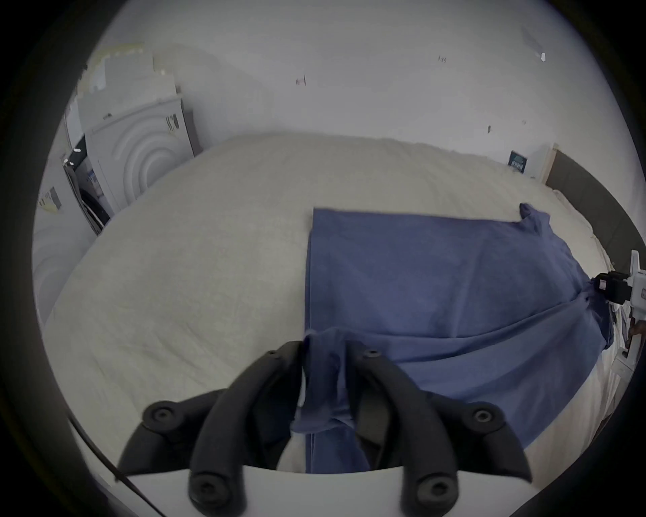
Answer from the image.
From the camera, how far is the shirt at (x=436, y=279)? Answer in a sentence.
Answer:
In camera coordinates, the shirt at (x=436, y=279) has a depth of 17.7 centimeters.
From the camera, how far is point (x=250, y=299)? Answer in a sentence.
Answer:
In camera coordinates, point (x=250, y=299) has a depth of 17.2 centimeters.
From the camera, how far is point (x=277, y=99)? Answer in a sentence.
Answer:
In camera coordinates, point (x=277, y=99) has a depth of 68.1 centimeters.
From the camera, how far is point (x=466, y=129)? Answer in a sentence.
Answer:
In camera coordinates, point (x=466, y=129) has a depth of 64.3 centimeters.
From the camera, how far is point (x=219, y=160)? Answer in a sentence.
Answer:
In camera coordinates, point (x=219, y=160) has a depth of 50.5 centimeters.
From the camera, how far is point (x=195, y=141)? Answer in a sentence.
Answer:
In camera coordinates, point (x=195, y=141) has a depth of 81.5 centimeters.
